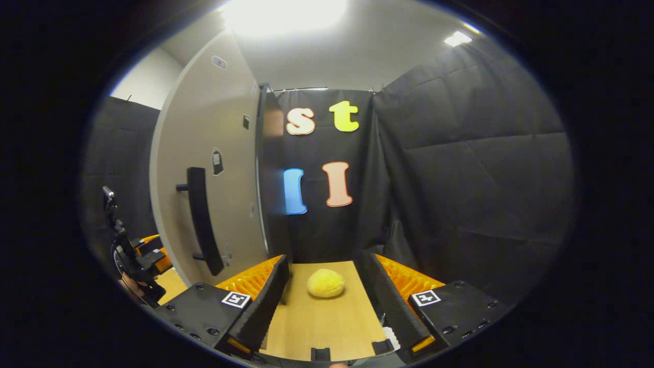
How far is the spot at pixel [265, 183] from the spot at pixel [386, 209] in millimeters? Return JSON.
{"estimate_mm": 711}
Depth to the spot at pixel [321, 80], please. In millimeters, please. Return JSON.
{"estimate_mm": 960}
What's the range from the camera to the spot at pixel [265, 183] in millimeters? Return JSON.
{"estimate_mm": 441}
